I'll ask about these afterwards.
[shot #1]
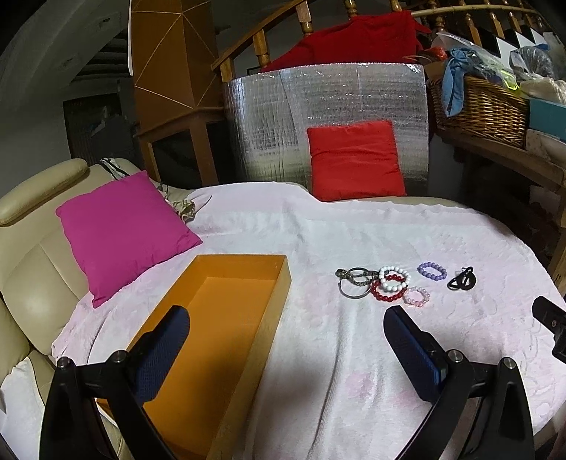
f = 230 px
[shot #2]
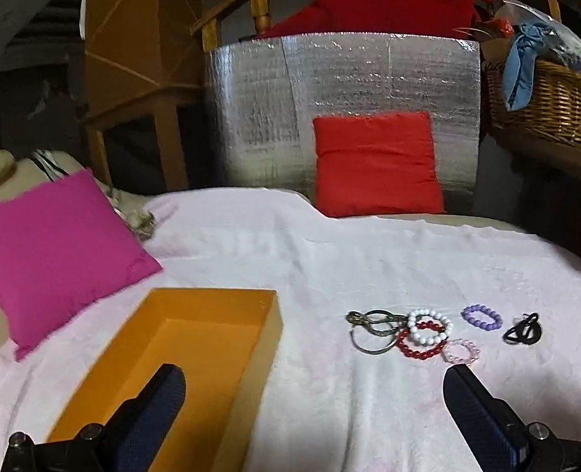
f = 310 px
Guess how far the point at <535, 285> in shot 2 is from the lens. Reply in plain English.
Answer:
Depth: 16.1 inches.
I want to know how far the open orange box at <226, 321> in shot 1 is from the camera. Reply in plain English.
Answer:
Somewhere near 14.4 inches.
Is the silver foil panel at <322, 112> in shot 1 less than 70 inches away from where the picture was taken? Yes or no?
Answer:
yes
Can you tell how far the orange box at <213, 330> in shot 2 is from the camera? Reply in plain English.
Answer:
Approximately 16.0 inches.
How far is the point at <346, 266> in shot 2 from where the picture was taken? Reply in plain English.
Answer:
Its depth is about 21.1 inches.
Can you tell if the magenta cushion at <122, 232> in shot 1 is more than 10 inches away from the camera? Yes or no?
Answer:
yes
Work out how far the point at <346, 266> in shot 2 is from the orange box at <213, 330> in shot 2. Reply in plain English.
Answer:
About 10.2 inches apart.
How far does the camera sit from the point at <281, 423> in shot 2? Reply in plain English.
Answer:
Depth: 10.5 inches.
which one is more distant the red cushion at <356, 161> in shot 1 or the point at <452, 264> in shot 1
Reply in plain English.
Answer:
The red cushion at <356, 161> in shot 1 is the farther one.
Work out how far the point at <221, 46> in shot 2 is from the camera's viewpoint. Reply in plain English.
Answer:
Somewhere near 41.6 inches.
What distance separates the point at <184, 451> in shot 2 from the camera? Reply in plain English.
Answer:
9.3 inches, roughly.
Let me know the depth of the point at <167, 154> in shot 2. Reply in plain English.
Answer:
Roughly 39.2 inches.
